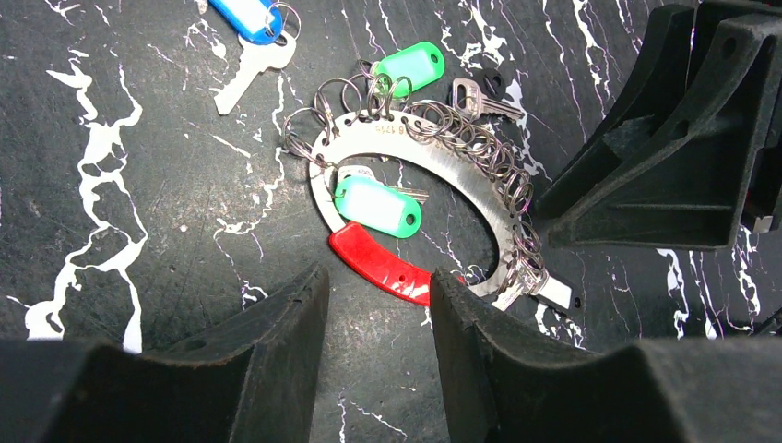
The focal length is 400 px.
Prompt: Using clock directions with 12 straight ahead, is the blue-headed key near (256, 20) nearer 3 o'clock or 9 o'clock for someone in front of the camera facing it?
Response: 3 o'clock

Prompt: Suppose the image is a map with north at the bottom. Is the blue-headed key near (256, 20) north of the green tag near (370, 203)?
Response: no

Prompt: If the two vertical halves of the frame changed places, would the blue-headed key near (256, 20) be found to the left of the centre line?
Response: no

